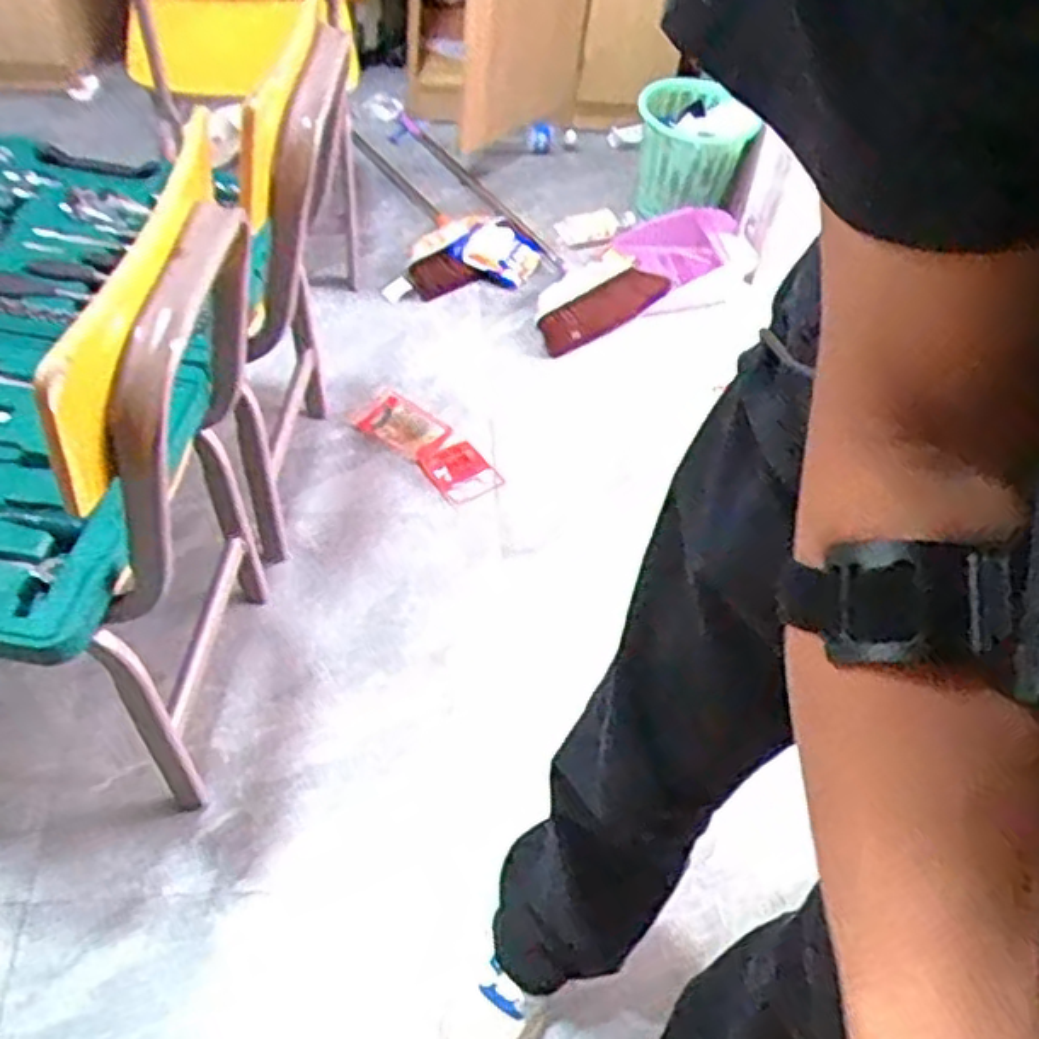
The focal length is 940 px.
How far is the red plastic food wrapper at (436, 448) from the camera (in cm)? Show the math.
Opposite edges: (371, 402), (486, 493)
Physical size ≈ 24.6 cm
Size in pixels = √((486 - 371)² + (493 - 402)²) = 147 px
Distance from the camera = focal length × physical size / size in pixels = 940 × 24.6 / 147 = 157.3 cm
